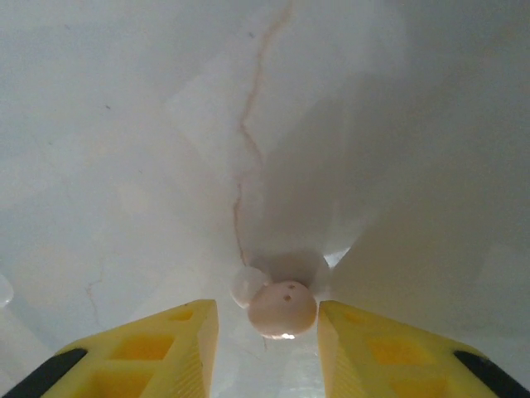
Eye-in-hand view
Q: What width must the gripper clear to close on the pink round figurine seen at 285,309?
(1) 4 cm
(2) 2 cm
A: (2)
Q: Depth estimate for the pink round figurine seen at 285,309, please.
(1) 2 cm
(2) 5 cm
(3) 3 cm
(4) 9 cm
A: (4)
